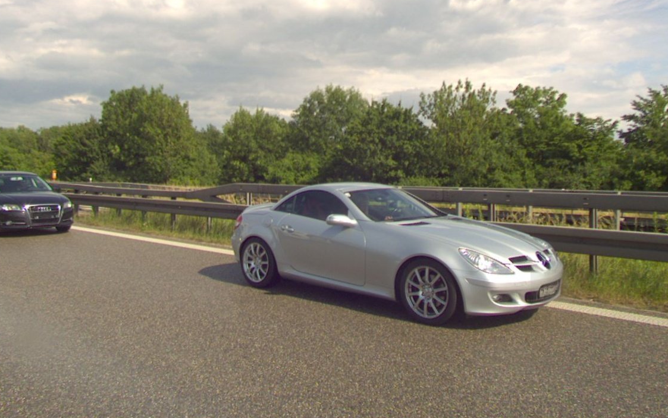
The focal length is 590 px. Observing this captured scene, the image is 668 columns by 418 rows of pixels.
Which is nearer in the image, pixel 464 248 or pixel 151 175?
pixel 464 248

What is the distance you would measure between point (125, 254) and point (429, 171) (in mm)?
31925

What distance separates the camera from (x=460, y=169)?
3830cm

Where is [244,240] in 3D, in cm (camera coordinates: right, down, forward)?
(-112, 37, 737)

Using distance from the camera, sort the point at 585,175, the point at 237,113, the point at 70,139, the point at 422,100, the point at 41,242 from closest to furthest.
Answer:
the point at 41,242 → the point at 585,175 → the point at 422,100 → the point at 237,113 → the point at 70,139

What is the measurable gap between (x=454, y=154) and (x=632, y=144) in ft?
38.4

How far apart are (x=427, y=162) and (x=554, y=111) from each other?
38.6 ft

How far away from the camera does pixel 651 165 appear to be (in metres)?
31.1

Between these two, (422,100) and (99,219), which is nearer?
(99,219)

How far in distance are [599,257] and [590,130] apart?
30060 millimetres

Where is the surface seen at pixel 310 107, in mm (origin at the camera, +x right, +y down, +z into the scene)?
(-2061, -8322, 49529)

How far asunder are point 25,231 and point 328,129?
120 feet

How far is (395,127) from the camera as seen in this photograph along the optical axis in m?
39.1

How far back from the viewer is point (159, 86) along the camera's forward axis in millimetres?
62730

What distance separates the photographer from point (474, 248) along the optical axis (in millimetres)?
5835

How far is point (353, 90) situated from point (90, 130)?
34976 millimetres

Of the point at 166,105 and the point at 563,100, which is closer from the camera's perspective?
the point at 563,100

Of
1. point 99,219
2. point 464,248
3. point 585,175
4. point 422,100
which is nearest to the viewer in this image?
point 464,248

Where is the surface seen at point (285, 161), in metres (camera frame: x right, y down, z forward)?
(-4.15, -3.91, 49.43)

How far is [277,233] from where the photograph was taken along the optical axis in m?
6.97

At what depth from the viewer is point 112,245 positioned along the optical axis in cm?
1138

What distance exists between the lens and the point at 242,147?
1974 inches

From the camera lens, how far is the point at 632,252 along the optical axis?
23.2 ft
